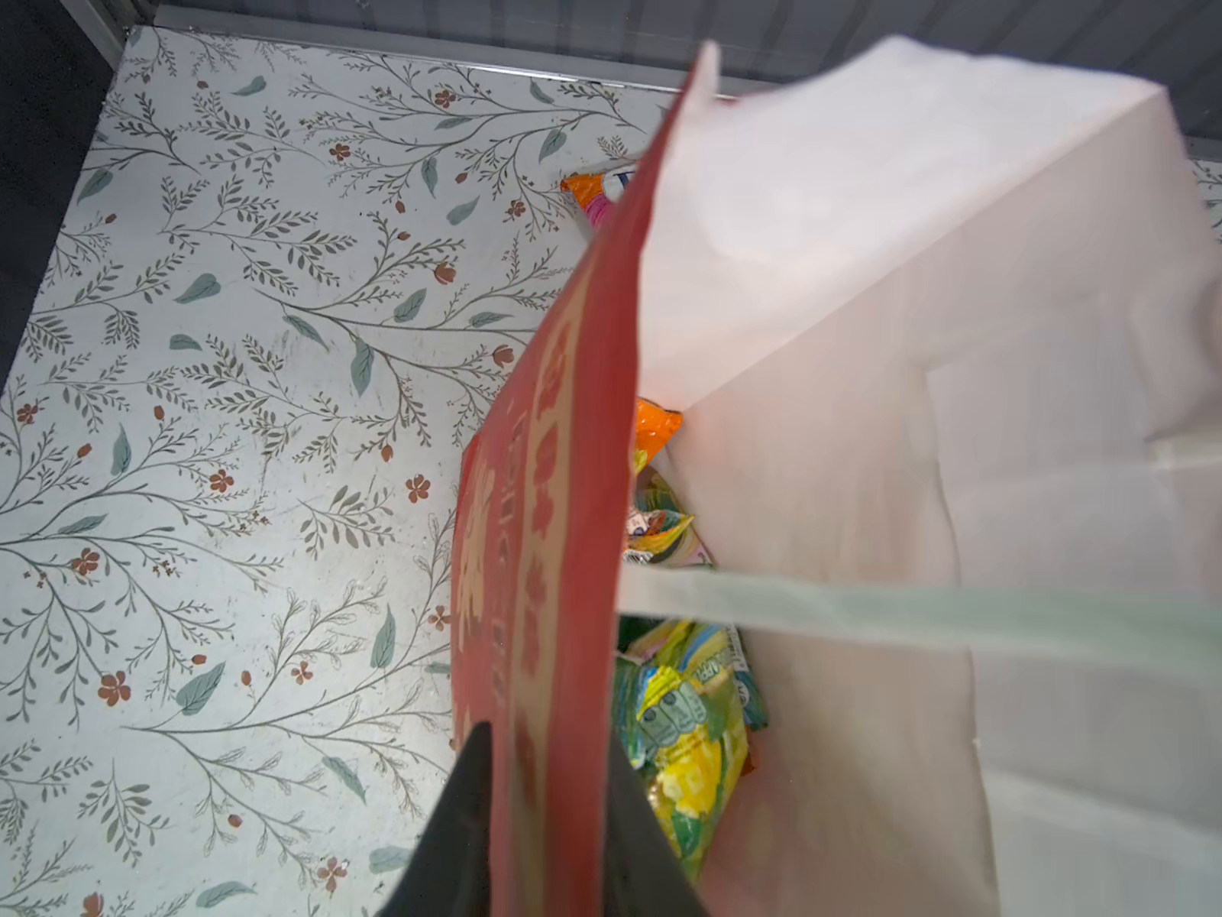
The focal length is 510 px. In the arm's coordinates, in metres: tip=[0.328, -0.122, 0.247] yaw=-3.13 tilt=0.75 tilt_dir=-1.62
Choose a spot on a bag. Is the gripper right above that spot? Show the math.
Bag: at (916, 316)
Where the gripper would land: (517, 655)
Error right in the image ≈ 0.090 m
Error up in the image ≈ 0.085 m
Image right, in the arm's axes = (cos(yaw), sin(yaw)) = (cos(-3.13), sin(-3.13)) = (-1.000, -0.012)
Image up, in the arm's axes = (-sin(yaw), cos(yaw)) = (0.012, -1.000)
Move = error right * image right + error up * image up = 0.090 * (-1.000, -0.012) + 0.085 * (0.012, -1.000) = (-0.089, -0.086) m
Goal = tip + move = (0.328, -0.122) + (-0.089, -0.086) = (0.239, -0.208) m
Length of the move = sqrt((-0.089)^2 + (-0.086)^2) = 0.124 m
Lined up (within 0.02 m)? 0.124 >= 0.02, so no
